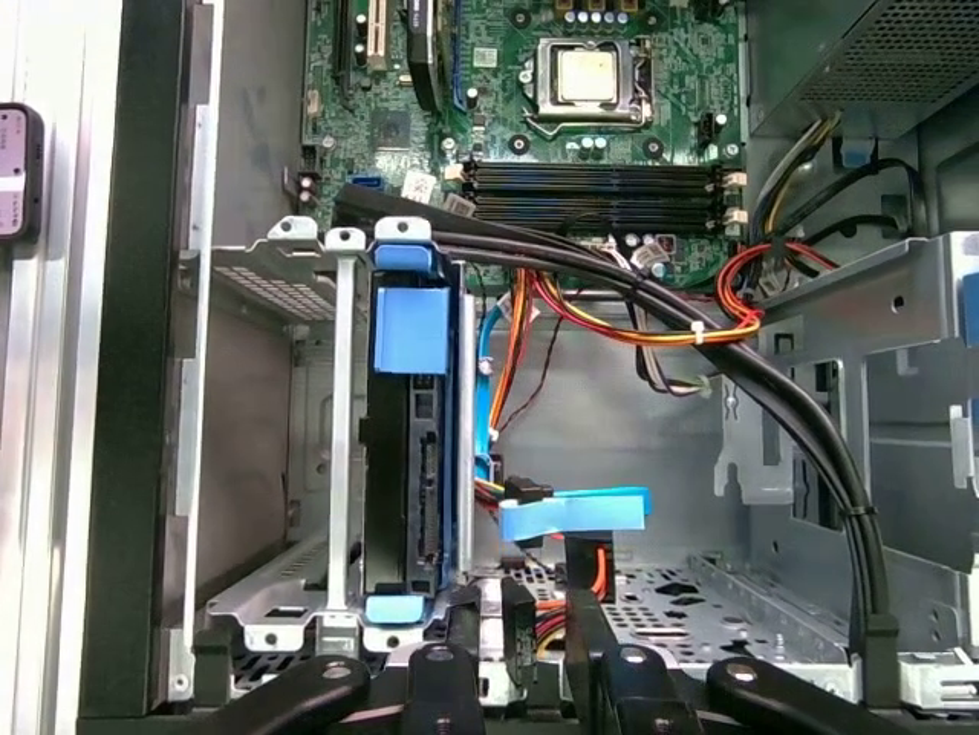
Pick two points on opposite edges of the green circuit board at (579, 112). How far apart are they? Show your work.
Physical size ≈ 24.3 cm
Opposite edges: (305, 112), (739, 112)
Apparent size = 739 - 305 = 434 px
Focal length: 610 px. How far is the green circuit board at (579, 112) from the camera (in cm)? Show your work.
Depth = focal length · physical size / apparent size = 610 · 24.3 / 434 = 34.2 cm
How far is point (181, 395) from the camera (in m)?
0.172
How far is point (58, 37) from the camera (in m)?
0.356
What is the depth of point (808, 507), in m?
0.325
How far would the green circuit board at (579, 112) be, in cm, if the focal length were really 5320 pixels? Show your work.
Depth = focal length · physical size / apparent size = 5320 · 24.3 / 434 = 297.9 cm
